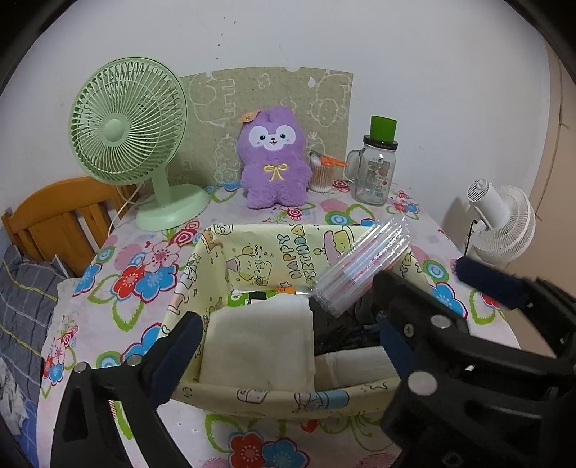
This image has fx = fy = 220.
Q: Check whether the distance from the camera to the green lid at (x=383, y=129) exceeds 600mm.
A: no
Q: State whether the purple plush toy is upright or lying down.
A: Upright
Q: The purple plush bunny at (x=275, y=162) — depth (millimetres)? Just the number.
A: 380
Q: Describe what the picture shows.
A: A cream bin with cartoon drawings holds several items on a table with a floral cloth, with a green fan, a purple plush toy, a green-topped jar and a white fan around it, and black gripper parts in the foreground.
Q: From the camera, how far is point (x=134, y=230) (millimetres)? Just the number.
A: 369
